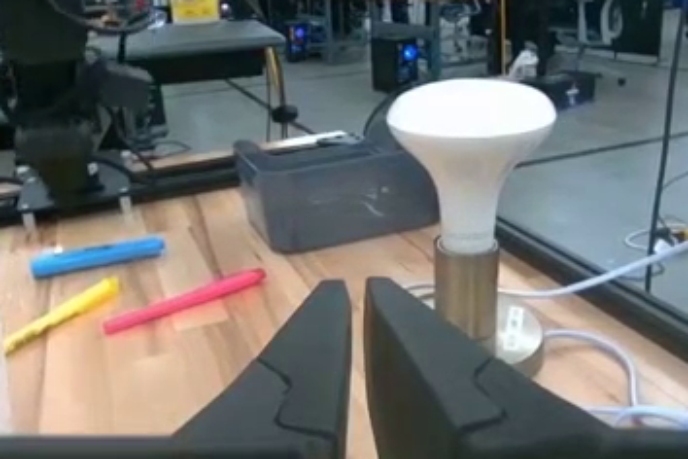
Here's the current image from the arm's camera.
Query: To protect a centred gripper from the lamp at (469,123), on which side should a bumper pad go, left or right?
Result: Right
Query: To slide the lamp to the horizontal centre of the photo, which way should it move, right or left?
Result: Left
